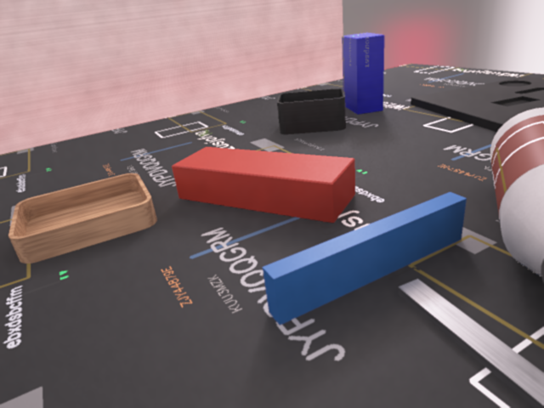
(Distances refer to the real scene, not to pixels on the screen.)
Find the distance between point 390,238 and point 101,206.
approximately 21.2 cm
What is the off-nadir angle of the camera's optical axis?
approximately 64°
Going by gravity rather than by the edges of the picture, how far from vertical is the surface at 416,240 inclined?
approximately 0°
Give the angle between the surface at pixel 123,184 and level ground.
approximately 90°
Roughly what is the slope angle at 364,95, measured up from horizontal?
approximately 90°
